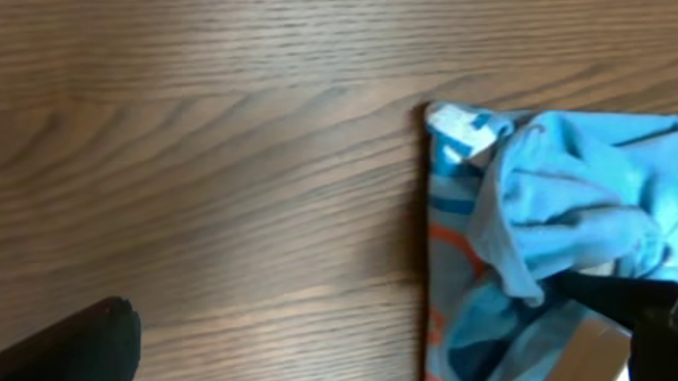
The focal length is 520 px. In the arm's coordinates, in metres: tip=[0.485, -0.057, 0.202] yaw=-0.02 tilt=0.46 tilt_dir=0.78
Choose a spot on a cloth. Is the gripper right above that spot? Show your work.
Cloth: at (568, 188)
Spot straight below the gripper: (266, 155)
Gap right in the picture ≈ 0.161 m
Gap up in the picture ≈ -0.018 m
Picture right, in the arm's axes = (cos(yaw), sin(yaw)) = (cos(-0.02), sin(-0.02)) = (1.000, -0.020)
Picture up, in the arm's axes = (-sin(yaw), cos(yaw)) = (0.020, 1.000)
Move = gap right × picture right + gap up × picture up = 0.161 × (1.000, -0.020) + (-0.018) × (0.020, 1.000) = (0.161, -0.021) m
Goal = tip + move = (0.485, -0.057) + (0.161, -0.021) = (0.646, -0.078) m
Distance to move = √(0.161² + (-0.021)²) = 0.162 m
Lined up (within 0.02 m)? 0.162 ≥ 0.02, so no
